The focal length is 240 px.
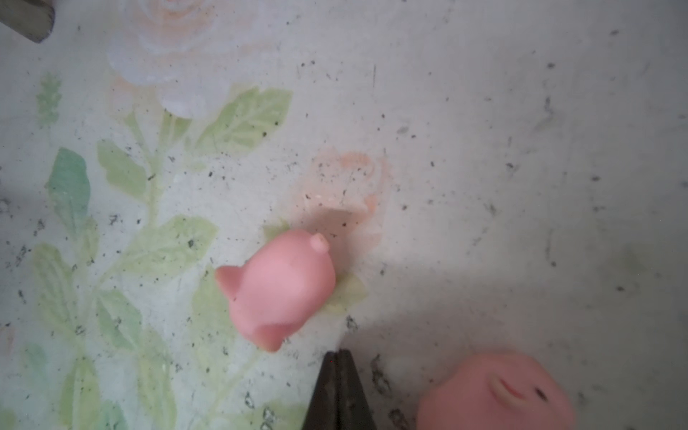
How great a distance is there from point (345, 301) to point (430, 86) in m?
0.092

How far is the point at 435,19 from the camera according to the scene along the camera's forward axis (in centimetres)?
10.5

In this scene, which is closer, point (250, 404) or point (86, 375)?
point (250, 404)

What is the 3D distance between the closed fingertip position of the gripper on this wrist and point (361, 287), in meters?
0.030

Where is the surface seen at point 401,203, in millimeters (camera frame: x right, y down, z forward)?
(26, -9, 100)

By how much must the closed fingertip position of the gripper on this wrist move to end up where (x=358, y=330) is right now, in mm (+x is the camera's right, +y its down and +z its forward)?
(10, -11, 4)

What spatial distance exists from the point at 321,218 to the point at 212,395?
3.53 inches

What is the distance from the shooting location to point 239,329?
0.089 m

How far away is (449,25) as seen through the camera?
10.3cm

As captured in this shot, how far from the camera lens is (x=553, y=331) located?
8.4cm

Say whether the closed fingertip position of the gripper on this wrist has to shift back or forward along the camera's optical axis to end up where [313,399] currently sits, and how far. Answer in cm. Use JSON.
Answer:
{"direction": "back", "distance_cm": 2.6}

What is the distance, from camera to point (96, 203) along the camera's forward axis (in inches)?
5.35

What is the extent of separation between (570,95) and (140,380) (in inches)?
8.68

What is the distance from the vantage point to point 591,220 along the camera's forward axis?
0.085m

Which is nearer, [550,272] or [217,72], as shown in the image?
[550,272]

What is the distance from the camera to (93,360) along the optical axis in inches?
4.95

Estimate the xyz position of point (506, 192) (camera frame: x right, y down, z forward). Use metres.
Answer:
(0.065, -0.012, 0.092)

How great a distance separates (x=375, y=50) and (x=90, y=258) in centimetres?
18.0

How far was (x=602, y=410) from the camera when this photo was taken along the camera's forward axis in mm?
79

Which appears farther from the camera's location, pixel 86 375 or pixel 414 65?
pixel 86 375

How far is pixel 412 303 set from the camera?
95mm

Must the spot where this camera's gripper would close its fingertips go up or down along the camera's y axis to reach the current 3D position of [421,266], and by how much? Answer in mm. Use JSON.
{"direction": "up", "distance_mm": 36}

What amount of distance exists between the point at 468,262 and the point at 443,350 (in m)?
0.033

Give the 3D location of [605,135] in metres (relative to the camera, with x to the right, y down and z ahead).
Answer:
(0.097, -0.031, 0.087)

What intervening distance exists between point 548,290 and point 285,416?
11.2cm
